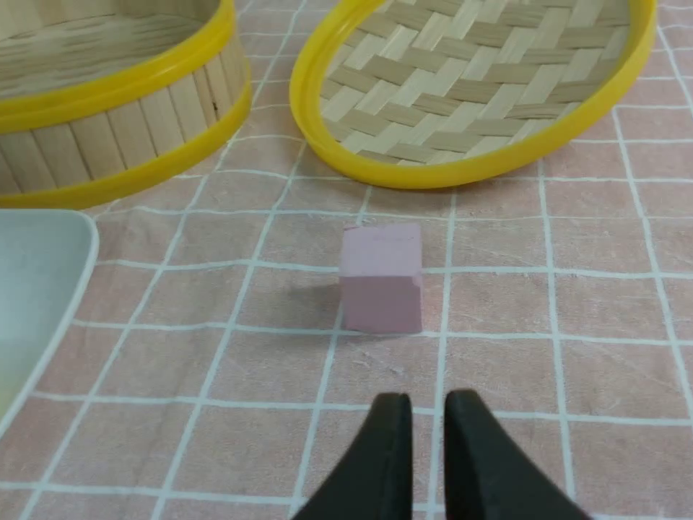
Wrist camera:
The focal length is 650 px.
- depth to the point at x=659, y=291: 0.28m
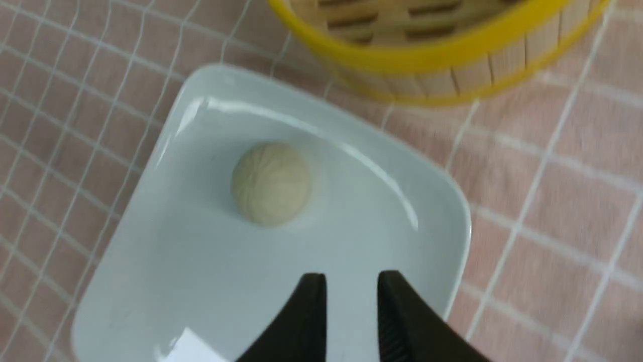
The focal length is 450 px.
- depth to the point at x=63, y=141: 0.43m
